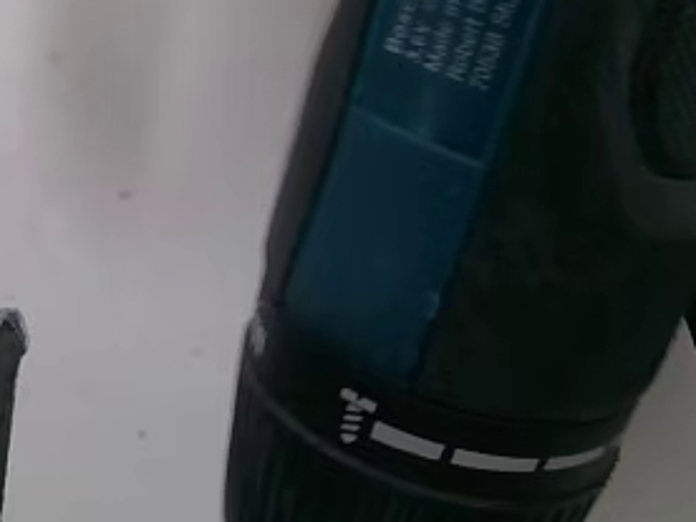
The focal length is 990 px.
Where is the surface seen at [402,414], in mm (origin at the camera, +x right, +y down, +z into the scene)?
(5, 13, 88)

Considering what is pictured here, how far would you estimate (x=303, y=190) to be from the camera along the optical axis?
0.294 ft

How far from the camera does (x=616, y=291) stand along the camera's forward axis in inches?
3.09

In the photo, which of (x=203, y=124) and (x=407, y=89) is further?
(x=203, y=124)

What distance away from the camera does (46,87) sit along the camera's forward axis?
128 mm

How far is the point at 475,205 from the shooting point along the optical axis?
0.078 metres

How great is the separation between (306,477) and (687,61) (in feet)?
0.167

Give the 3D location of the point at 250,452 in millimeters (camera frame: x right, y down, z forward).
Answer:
(-10, 20, 101)

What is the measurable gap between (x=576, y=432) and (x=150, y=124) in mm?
69

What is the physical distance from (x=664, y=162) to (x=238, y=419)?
5.0cm

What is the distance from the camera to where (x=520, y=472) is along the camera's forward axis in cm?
8.7

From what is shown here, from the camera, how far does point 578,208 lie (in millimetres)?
76

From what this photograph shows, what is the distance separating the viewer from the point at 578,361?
0.267 ft

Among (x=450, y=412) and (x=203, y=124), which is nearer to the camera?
(x=450, y=412)

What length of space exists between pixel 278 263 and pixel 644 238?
0.034 meters

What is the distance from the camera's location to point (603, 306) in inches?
3.11

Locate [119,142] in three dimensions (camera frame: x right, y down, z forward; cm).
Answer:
(-3.0, -1.6, 12.8)

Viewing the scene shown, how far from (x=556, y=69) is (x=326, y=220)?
24 millimetres

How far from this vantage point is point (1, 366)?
0.100 meters
